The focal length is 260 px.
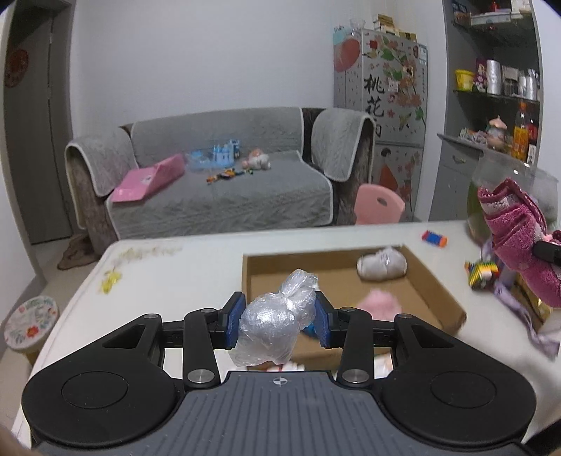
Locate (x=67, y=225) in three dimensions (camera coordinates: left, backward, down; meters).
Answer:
(1.730, -1.624, -0.115)

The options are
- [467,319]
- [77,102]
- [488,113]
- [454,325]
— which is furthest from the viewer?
[77,102]

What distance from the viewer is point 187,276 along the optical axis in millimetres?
499

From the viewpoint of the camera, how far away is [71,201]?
156.8 cm

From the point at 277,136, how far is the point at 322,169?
0.45 m

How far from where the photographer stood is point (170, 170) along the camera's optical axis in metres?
1.23

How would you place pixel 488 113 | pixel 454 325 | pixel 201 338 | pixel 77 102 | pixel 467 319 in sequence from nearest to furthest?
pixel 201 338 < pixel 454 325 < pixel 467 319 < pixel 488 113 < pixel 77 102

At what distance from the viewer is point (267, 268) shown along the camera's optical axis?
49.4 cm

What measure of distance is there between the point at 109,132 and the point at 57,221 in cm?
100.8

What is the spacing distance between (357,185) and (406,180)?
20.74 inches

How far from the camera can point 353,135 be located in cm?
115.7

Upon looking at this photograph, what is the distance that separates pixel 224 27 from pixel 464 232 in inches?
72.90

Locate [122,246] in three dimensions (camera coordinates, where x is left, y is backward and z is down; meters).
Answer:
(0.407, -0.595, 0.018)

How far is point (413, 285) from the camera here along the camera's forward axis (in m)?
0.45

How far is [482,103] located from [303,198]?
127.2 centimetres

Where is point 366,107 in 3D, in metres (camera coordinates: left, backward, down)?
(-0.498, -1.310, -0.749)

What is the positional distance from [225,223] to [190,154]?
0.59 meters

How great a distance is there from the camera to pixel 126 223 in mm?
1165

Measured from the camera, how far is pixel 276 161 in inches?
61.53

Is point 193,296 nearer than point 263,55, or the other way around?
point 193,296

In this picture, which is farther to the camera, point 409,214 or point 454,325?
point 409,214

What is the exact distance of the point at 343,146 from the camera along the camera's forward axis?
120.0 cm

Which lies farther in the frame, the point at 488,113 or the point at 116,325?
the point at 488,113
